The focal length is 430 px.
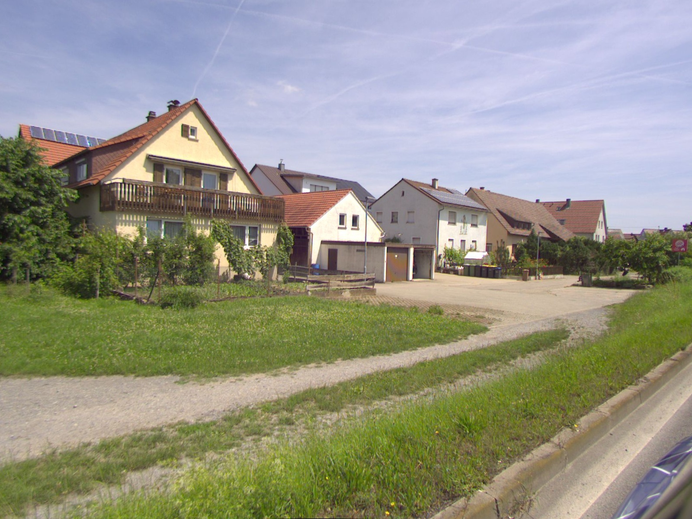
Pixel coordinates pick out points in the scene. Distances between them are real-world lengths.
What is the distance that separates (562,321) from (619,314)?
2897 millimetres

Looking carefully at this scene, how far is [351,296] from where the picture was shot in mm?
17942

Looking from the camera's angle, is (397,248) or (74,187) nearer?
(74,187)

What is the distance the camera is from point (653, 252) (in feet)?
95.7

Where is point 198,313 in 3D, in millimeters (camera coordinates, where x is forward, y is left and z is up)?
(10306, 3604, -1272)

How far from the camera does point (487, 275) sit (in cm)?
3898

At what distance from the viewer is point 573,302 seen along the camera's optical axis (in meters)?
18.5

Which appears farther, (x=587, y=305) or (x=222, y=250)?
(x=222, y=250)

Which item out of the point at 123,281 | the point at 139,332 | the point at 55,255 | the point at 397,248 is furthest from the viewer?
the point at 397,248

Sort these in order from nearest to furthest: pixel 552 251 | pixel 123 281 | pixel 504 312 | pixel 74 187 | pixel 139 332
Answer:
pixel 139 332
pixel 504 312
pixel 123 281
pixel 74 187
pixel 552 251

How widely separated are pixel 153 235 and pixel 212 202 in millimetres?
4031

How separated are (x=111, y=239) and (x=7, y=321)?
23.2ft

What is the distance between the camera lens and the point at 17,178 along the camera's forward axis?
1734 cm

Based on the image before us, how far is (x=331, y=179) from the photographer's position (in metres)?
47.8

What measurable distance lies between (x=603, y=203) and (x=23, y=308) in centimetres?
8998

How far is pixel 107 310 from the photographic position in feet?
36.5

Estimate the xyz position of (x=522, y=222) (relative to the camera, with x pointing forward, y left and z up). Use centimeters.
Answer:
(5774, -2299, 473)

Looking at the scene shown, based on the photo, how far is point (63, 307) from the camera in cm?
1153

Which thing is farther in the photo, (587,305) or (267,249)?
(267,249)

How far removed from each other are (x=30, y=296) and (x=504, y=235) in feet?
172

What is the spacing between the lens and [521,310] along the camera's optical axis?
1497cm

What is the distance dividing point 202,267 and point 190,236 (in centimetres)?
143

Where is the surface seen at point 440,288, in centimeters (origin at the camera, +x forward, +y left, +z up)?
(2457, -526, -155)
